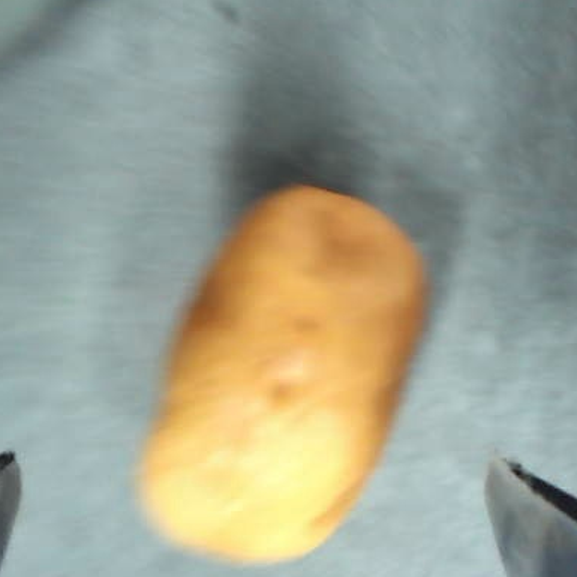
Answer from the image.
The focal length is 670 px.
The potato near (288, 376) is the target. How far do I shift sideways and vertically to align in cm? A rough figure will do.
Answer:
right by 0 and up by 1
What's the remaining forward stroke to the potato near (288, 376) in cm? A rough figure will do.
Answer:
2
